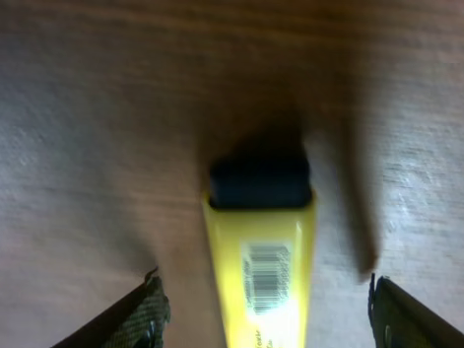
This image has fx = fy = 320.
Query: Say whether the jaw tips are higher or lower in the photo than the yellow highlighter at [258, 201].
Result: Lower
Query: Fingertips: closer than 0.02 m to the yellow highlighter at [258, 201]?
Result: No
